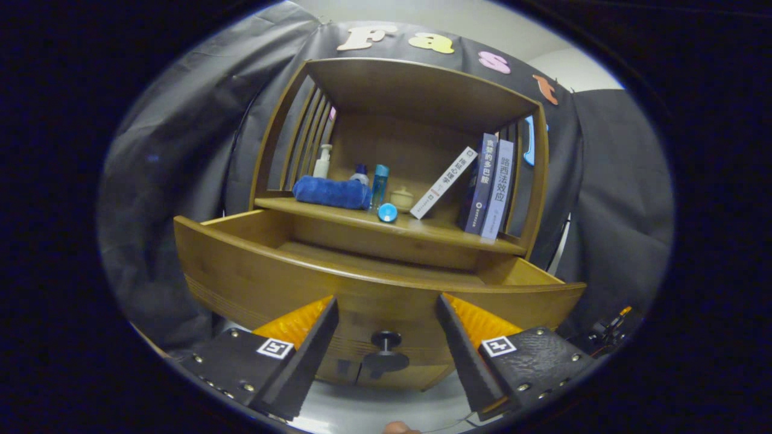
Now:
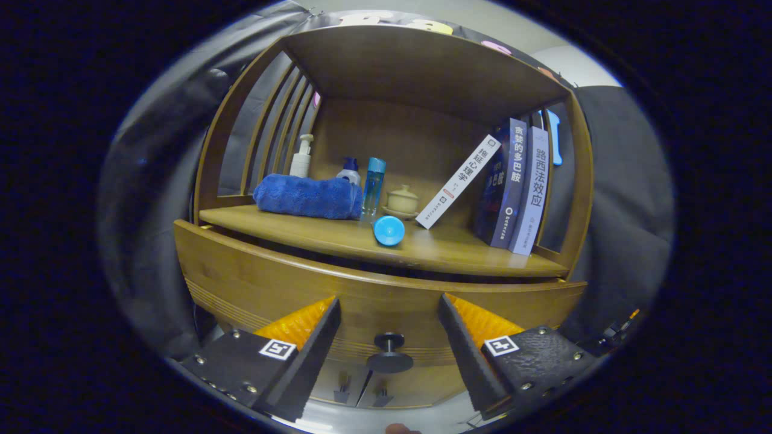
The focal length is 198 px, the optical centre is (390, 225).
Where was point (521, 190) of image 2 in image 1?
[489, 189]
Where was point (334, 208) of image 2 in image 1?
[351, 201]
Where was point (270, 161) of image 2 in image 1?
[300, 165]
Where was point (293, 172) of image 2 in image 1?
[316, 174]
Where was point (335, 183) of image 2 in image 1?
[352, 183]
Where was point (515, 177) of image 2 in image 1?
[484, 180]
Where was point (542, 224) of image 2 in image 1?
[508, 216]
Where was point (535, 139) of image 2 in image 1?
[502, 150]
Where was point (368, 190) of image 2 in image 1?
[374, 190]
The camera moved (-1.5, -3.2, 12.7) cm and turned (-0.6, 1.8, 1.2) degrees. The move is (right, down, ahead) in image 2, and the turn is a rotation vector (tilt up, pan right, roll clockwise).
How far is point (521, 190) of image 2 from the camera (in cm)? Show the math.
In image 1: (489, 189)
Lens distortion: too large to triangulate
Estimated depth: about 27.3 cm
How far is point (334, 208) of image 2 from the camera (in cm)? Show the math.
In image 1: (351, 201)
Lens distortion: small
Corrected for the turn = (351, 201) rotated by (0.6, -1.8, -1.2) degrees = (344, 200)
Parallax in x = 344 - 334 = 10 px
Pixels from centre = 344 - 390 = -46 px
Depth = (focal length * move right - pixels from centre * move ahead) / parallax = (198 * (-1.5) - (-46) * 12.7) / 10 = (-297 - (-584.2)) / 10 = 287.2 / 10 = 28.7 cm
